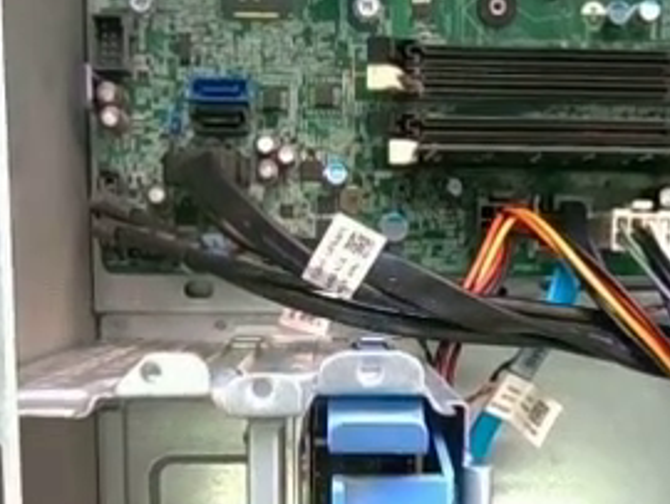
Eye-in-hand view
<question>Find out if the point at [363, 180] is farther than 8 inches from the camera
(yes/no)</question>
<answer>Yes.</answer>
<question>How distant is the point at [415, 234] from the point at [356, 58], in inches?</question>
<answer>I'd say 2.2 inches.</answer>
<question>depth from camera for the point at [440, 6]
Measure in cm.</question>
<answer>Roughly 30.2 centimeters from the viewpoint.</answer>
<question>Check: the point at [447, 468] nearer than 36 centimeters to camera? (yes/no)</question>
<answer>Yes.</answer>
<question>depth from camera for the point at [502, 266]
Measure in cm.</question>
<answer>It's 26.4 centimeters away.</answer>
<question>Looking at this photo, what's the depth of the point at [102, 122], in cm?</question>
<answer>It's about 29.4 centimeters away.</answer>
